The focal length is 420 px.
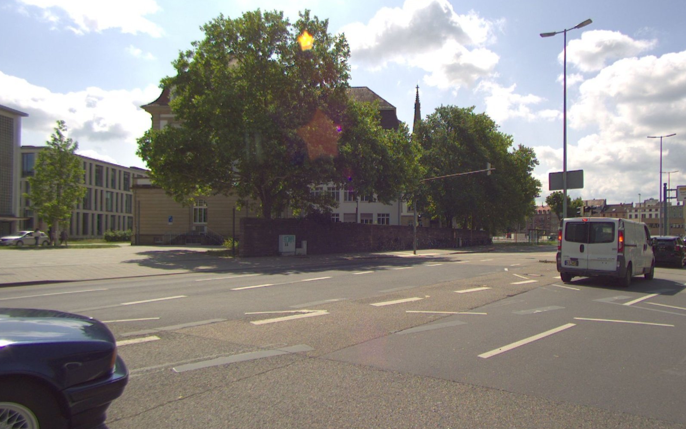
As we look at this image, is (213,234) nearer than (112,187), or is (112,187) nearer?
(213,234)

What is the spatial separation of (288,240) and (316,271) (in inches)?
478

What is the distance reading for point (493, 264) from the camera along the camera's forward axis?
18205 mm

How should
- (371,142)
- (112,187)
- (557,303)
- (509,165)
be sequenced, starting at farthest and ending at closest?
(112,187) > (509,165) > (371,142) > (557,303)

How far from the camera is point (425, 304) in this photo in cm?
830

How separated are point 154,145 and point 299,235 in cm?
1048

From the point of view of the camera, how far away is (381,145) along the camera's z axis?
27.4m

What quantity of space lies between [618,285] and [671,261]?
12.4m

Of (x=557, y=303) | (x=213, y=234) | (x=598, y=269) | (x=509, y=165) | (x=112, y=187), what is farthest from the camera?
(x=112, y=187)

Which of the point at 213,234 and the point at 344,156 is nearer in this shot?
the point at 344,156

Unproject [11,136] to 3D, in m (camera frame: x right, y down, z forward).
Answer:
(-33.16, -7.44, 44.06)

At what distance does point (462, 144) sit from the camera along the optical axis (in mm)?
55118

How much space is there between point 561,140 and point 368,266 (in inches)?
524

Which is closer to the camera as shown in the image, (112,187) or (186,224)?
(186,224)

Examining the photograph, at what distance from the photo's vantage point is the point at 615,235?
1146cm

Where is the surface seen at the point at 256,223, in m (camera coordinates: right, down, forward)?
(-5.36, 0.53, 26.62)

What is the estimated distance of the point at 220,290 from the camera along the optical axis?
10.7 metres

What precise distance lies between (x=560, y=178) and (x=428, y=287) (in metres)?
15.9

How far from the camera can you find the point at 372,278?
13.1 m

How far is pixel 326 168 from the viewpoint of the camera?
23.4m

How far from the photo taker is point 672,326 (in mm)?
6382

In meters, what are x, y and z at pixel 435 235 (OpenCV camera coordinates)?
(10.57, 2.28, 47.81)

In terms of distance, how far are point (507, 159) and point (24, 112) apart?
56.0 metres
